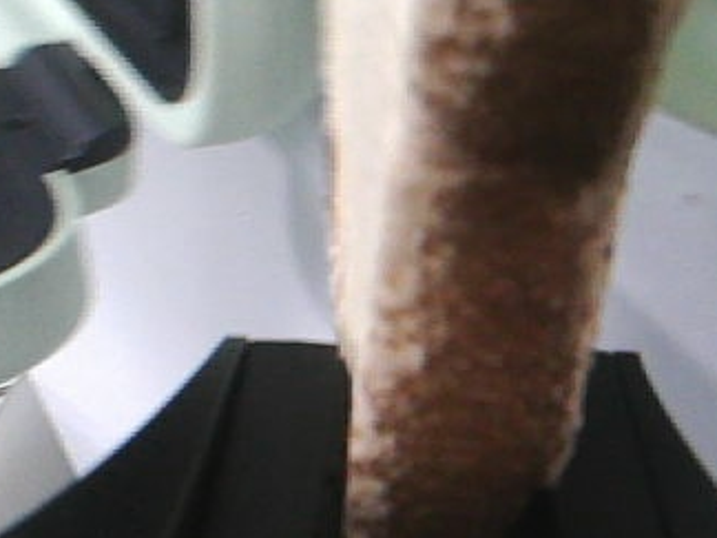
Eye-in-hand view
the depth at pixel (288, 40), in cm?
23.2
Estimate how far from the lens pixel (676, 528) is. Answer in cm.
8.5
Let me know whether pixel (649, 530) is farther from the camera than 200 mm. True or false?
false
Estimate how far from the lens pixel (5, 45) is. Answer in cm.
30.1
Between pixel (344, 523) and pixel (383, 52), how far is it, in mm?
40
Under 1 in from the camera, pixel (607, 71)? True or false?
false
